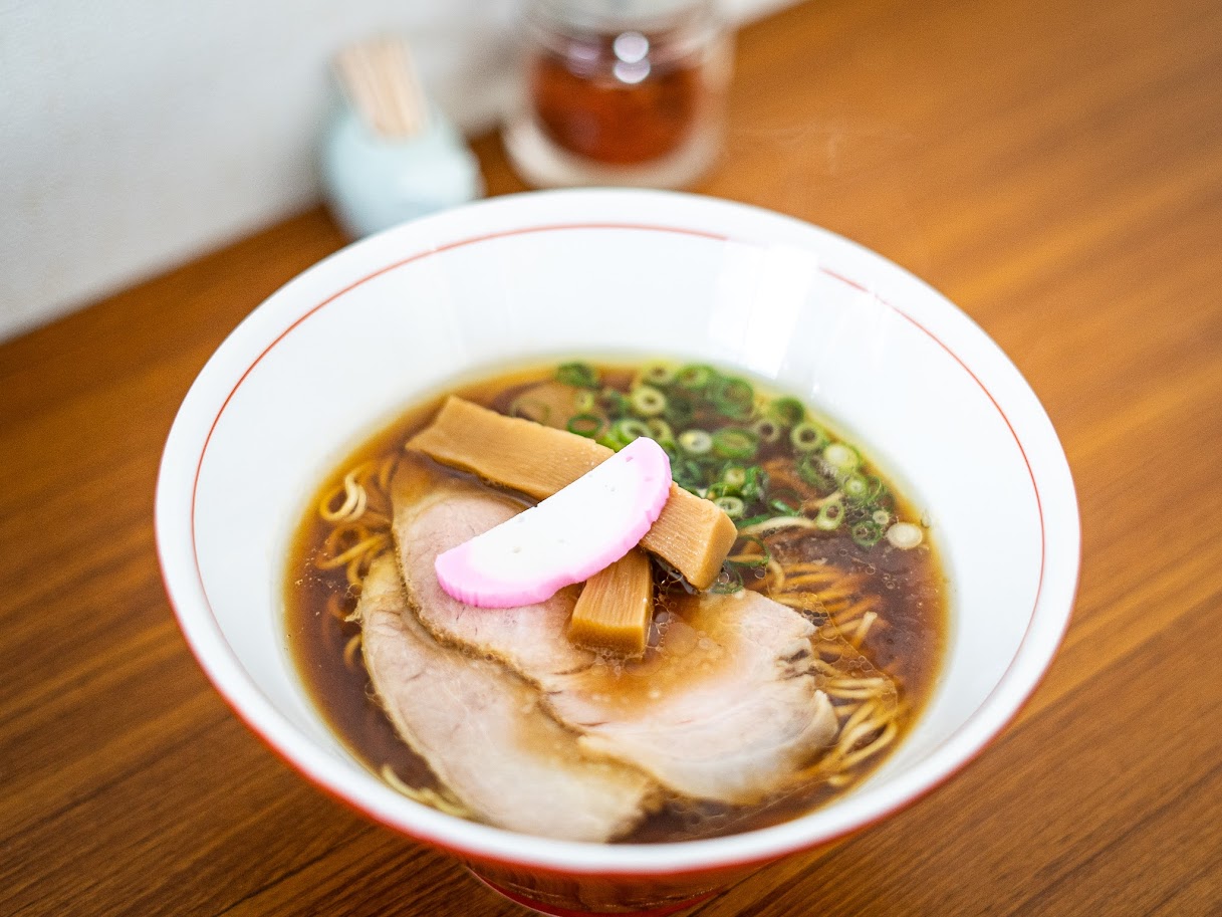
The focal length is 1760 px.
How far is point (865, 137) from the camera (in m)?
0.588
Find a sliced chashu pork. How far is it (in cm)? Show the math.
Location: (657, 704)
Edges: (396, 539), (814, 752)
Apparent size = sqrt((814 - 396)^2 + (752 - 539)^2) = 469 px
Real size ≈ 10.5 cm
Distance = focal length * real size / apparent size = 1760 * 10.5 / 469 = 39.4 cm
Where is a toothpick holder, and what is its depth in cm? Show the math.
Location: (395, 173)
Edges: (322, 176), (478, 168)
Apparent size = sqrt((478 - 322)^2 + (176 - 168)^2) = 156 px
Real size ≈ 4.6 cm
Distance = focal length * real size / apparent size = 1760 * 4.6 / 156 = 51.9 cm
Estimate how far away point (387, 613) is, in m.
0.407
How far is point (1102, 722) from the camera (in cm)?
42.6
